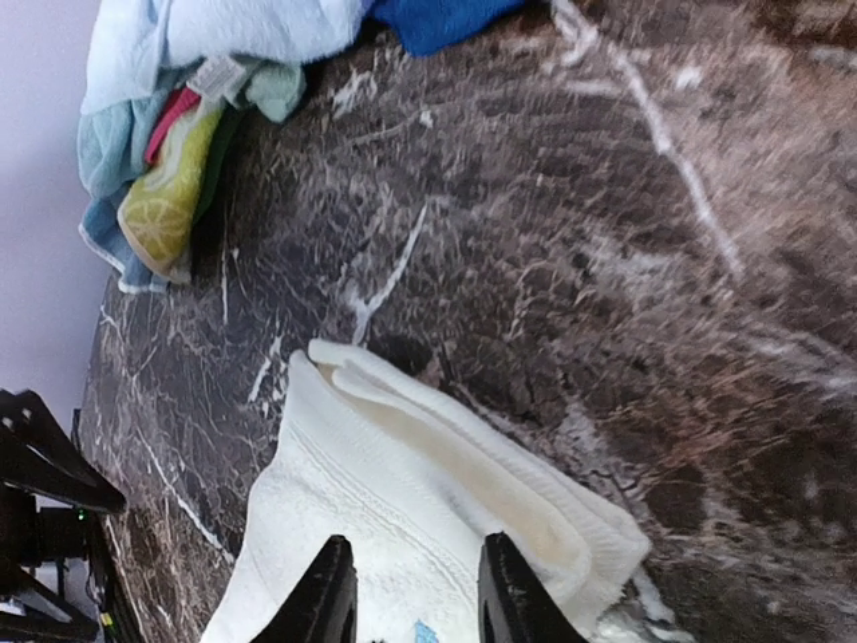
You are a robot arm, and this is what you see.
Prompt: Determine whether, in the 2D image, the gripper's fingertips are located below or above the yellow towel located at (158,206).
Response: In the 2D image, the gripper's fingertips are below the yellow towel located at (158,206).

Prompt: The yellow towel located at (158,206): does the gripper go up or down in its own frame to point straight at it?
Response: In the tool frame, the vertical direction toward the yellow towel located at (158,206) is up.

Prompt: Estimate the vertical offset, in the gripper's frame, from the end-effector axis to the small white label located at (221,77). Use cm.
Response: Shift 11.5 cm up.

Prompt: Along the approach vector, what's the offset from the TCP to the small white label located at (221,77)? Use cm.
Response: Approximately 16.9 cm.

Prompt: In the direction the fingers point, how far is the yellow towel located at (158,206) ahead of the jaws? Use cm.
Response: 18.9 cm ahead.

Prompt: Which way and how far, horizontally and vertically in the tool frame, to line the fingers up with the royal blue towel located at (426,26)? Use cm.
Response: Go 0.3 cm to the right and 12.6 cm up.

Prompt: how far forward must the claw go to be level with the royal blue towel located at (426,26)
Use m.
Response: 0.132 m from the fingertips.

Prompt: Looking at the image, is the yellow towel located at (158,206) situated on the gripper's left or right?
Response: I'd say left.

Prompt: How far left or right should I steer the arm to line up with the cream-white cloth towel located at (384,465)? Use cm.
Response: Probably 1.0 cm to the left.

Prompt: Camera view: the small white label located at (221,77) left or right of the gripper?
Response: Pretty sure it's left.

